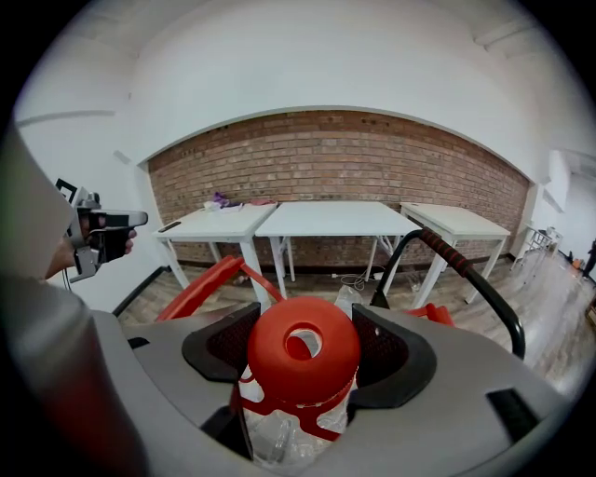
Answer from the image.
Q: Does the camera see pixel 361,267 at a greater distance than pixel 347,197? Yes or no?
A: yes
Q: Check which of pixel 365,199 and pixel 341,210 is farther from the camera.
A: pixel 365,199
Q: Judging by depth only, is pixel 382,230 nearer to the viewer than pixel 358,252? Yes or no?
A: yes
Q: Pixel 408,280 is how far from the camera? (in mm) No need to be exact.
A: roughly 1215 mm
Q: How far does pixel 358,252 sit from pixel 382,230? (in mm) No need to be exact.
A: roughly 766 mm
